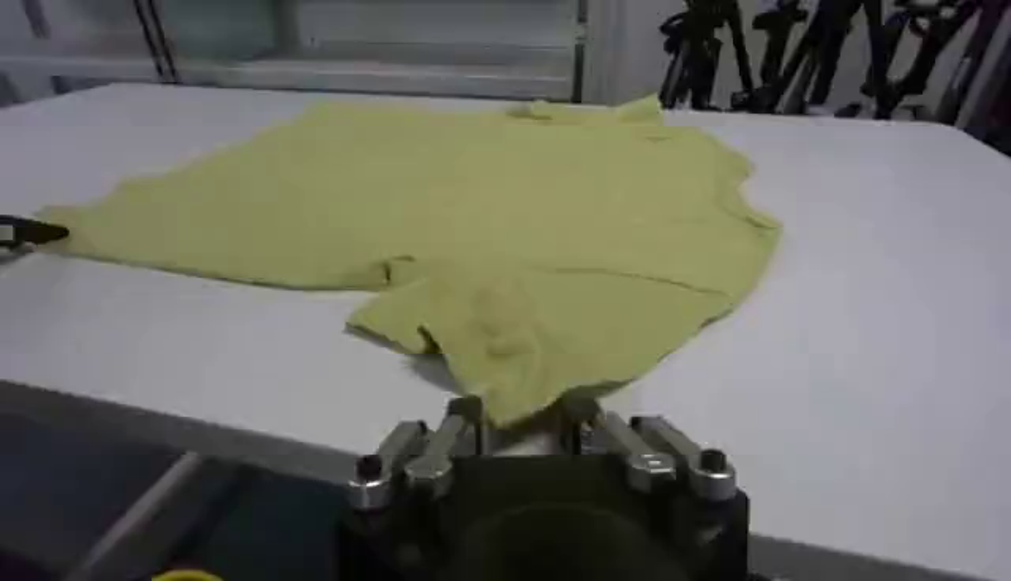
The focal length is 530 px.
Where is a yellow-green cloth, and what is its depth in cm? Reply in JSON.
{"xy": [559, 237], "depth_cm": 36.9}
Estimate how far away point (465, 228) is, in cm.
38.4
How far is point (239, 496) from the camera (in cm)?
114.8
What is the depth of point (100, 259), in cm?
35.8
